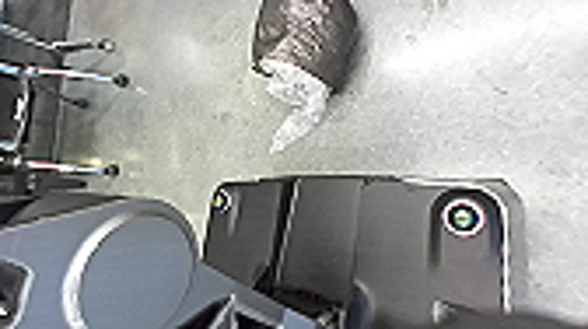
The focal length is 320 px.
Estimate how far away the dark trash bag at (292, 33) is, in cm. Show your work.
Physical span ≈ 27.8 cm
Edges: (256, 25), (351, 48)
Span in the image = √((351 − 256)² + (48 − 25)²) = 98 px
Depth = focal length × physical span / span in the image = 320 × 27.8 / 98 = 90.8 cm
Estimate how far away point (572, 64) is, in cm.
66.3
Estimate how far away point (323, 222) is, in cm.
67.0
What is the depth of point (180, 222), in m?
0.30
